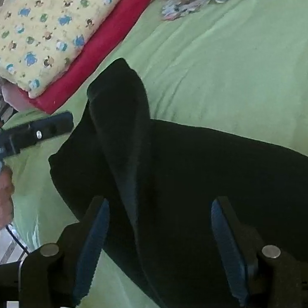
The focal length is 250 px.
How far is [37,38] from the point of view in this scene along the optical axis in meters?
0.556

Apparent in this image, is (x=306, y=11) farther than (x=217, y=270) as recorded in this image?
Yes

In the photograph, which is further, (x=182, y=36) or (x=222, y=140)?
(x=182, y=36)

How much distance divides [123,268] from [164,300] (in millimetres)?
66

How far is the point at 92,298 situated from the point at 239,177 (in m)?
0.192

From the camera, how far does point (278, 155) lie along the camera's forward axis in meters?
0.173

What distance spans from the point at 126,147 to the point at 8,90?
749mm

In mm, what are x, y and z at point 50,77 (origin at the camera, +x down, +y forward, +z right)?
(-189, 584, -262)

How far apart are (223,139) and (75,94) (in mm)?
462

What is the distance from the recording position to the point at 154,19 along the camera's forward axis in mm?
556

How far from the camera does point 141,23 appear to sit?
1.930 ft

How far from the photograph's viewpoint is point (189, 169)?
21.0 cm

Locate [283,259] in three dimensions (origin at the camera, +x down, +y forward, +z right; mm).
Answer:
(36, 73, 43)

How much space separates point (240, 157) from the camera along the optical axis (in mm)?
191

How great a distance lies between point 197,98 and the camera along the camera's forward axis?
11.87 inches

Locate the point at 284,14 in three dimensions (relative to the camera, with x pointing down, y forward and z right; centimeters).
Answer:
(-18.7, 27.3, 17.7)

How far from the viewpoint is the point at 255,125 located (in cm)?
22.8

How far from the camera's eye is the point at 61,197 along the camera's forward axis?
1.093 feet

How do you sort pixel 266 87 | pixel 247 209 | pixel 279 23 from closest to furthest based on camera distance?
pixel 247 209 → pixel 266 87 → pixel 279 23

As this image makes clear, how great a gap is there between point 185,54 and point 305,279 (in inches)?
14.22

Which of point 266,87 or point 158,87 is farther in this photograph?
point 158,87

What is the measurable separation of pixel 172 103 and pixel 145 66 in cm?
14.3

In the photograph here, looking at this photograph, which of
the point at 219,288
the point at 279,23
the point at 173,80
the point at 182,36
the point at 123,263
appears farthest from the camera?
the point at 182,36
